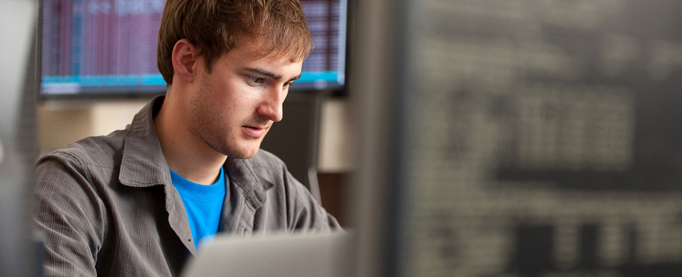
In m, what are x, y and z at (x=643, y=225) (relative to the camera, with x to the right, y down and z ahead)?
(0.17, 0.05, 0.35)

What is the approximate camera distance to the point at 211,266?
1.53ft

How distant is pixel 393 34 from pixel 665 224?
0.21 metres

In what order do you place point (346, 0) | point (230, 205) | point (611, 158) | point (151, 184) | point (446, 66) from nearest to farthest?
point (446, 66)
point (611, 158)
point (151, 184)
point (230, 205)
point (346, 0)

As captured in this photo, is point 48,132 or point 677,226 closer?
point 677,226

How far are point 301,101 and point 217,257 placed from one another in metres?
1.00

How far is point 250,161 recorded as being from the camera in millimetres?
1235

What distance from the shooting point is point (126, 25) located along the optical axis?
186 cm

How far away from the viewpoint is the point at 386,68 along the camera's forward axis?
0.88 feet

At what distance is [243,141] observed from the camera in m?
1.13

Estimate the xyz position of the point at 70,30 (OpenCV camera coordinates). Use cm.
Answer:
(-81, -33, 192)

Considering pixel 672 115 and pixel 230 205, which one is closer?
pixel 672 115

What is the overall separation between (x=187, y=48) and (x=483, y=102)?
0.97m

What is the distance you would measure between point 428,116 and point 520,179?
0.21 feet

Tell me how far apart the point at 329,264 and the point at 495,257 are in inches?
8.2

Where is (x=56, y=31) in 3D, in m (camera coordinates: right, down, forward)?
(-0.86, -0.33, 1.94)

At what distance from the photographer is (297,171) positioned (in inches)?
56.6

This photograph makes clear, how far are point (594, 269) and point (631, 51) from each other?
0.12 m

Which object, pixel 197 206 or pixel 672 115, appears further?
pixel 197 206

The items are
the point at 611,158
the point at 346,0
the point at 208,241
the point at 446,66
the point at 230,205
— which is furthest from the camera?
the point at 346,0

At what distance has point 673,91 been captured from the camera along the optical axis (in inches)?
14.1

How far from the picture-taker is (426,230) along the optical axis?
272 millimetres

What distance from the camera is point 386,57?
0.88ft
